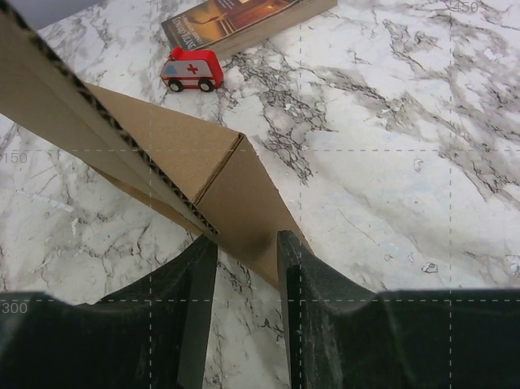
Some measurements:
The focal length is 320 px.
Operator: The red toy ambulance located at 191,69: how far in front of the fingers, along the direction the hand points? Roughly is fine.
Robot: About 9 inches.
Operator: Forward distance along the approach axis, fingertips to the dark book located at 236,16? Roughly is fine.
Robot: About 13 inches.
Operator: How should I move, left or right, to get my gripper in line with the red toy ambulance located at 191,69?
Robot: Left.
